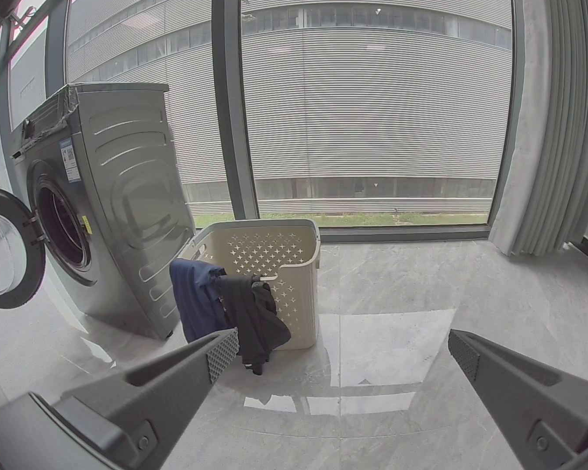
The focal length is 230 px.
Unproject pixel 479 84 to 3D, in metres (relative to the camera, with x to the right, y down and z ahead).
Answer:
(0.903, -0.762, 0.748)

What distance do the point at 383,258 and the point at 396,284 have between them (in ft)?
0.641

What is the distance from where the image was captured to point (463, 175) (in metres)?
1.009

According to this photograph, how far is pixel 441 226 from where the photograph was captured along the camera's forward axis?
1.167 meters

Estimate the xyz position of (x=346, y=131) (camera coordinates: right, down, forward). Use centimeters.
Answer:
(24.7, -50.9, 102.5)

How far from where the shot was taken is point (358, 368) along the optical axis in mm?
603

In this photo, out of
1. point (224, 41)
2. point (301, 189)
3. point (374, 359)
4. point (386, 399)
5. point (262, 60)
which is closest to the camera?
point (386, 399)

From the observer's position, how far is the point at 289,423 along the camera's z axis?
1.626ft

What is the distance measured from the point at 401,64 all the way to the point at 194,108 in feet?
3.460

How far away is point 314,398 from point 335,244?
0.801 m

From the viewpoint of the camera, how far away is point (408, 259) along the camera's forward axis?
101.9cm

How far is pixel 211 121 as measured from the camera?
1074mm

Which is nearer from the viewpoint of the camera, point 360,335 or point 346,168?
point 360,335

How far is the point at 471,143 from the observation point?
0.911 meters

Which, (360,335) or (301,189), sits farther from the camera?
(301,189)

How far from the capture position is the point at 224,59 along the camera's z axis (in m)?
0.802

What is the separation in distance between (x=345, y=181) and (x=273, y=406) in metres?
1.026

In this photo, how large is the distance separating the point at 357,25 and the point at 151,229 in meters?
1.184

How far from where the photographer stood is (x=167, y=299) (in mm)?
779

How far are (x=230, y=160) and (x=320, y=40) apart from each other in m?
0.702

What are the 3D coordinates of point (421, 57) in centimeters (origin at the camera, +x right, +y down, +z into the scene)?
(56.7, -83.8, 76.8)

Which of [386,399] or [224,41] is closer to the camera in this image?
[386,399]

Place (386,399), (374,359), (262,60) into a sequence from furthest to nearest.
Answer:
1. (262,60)
2. (374,359)
3. (386,399)
